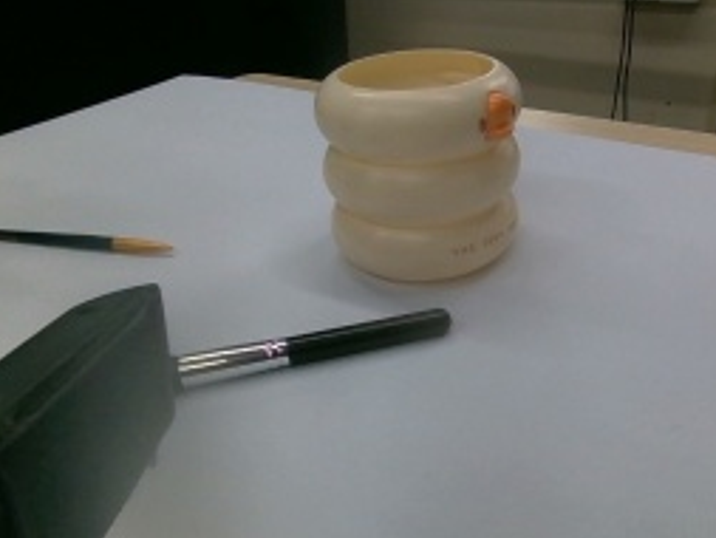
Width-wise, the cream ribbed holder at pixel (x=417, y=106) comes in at 9.6 cm.
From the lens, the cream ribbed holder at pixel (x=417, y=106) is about 27.2 cm away.
